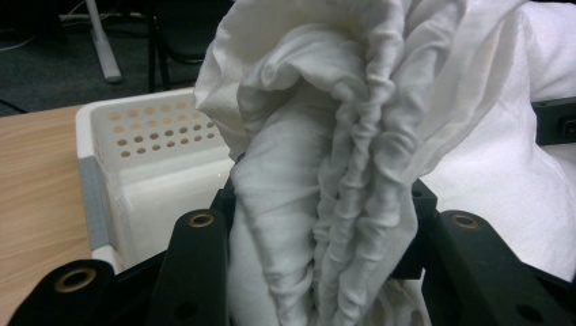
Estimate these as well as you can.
camera proximity the surface at (26, 275) vs the surface at (296, 105): surface at (296, 105)
larger camera distance the surface at (186, 31) or the surface at (150, 192): surface at (186, 31)
the surface at (184, 40) depth from viewpoint (meters): 0.886
range to the surface at (146, 117) (meters): 0.283
the surface at (170, 155) depth (meters): 0.326
Euclidean the surface at (186, 31)–the surface at (146, 117) (meters): 0.737
distance between the surface at (170, 155) and the surface at (150, 192) (meters): 0.048
